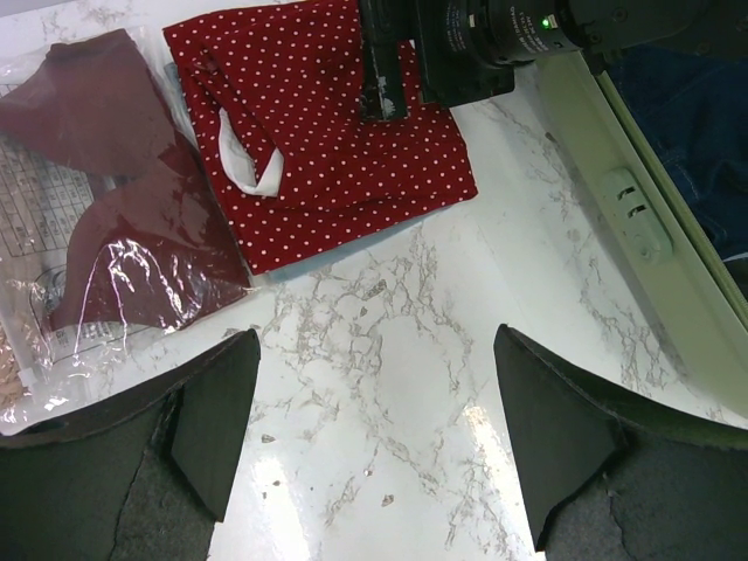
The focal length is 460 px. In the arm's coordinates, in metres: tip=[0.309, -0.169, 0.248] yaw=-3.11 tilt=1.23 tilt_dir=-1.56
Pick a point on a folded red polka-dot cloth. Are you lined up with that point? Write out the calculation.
Folded red polka-dot cloth: at (317, 130)
Going straight down, the gripper lands at: (362, 405)
Gap right in the image ~ -0.040 m
Gap up in the image ~ 0.207 m
Image right, in the arm's axes = (cos(yaw), sin(yaw)) = (cos(-3.11), sin(-3.11)) = (-1.000, -0.032)
Image up, in the arm's axes = (-sin(yaw), cos(yaw)) = (0.032, -1.000)
Move = gap right * image right + gap up * image up = -0.040 * (-1.000, -0.032) + 0.207 * (0.032, -1.000) = (0.047, -0.206) m
New position = tip + move = (0.309, -0.169) + (0.047, -0.206) = (0.356, -0.375) m
Distance to move = sqrt(0.047**2 + (-0.206)**2) = 0.211 m
Lined up (within 0.02 m)? 0.211 >= 0.02, so no
